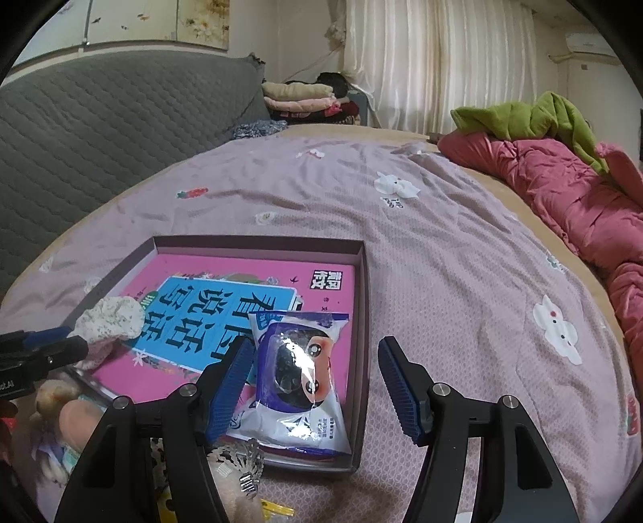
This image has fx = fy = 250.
### Does the spot at column 166, row 220 lie beyond 25 centimetres of the camera? True or false?
True.

### For this image, determine the depth of the spot at column 146, row 101. Use centimeters. Write numbers in words.
Fifty-seven centimetres.

### Determine whether the spot at column 205, row 171 or the spot at column 312, row 264 is closer to the camera.
The spot at column 312, row 264.

### The spot at column 303, row 295 is how far from the spot at column 312, row 264? Use centimeters. Write numbers in words.
Five centimetres.

### How far apart, point to point, are the spot at column 166, row 220 and the spot at column 160, row 206? Use centimeters. Write numbers in words.
Eight centimetres.

### Is the spot at column 246, row 359 nearer to the camera than the spot at column 160, row 206, or the other way round?
The spot at column 246, row 359.

### What distance separates the spot at column 303, row 295 from the camera? Use centimeters. Write numbers in words.
Twenty-four centimetres.

